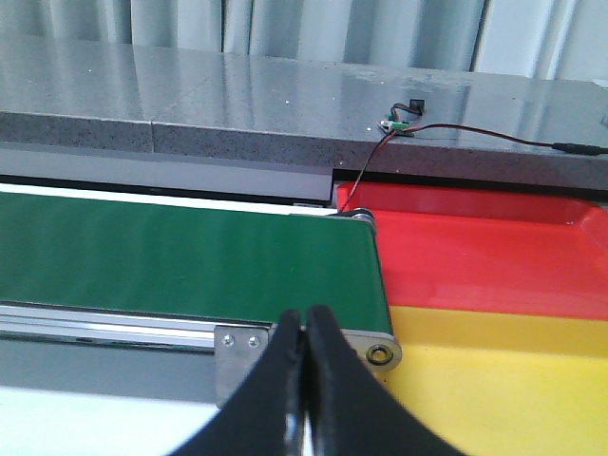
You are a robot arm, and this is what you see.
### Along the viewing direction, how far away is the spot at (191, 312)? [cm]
The depth is 29.4cm.

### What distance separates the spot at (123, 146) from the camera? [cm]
Around 57.2cm.

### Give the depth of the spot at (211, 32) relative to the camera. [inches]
The spot at (211, 32) sits about 43.1in away.

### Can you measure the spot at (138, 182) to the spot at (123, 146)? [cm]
Approximately 5.6cm.

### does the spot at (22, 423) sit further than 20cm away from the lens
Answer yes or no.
Yes.

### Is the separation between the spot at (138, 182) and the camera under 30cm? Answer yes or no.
No.

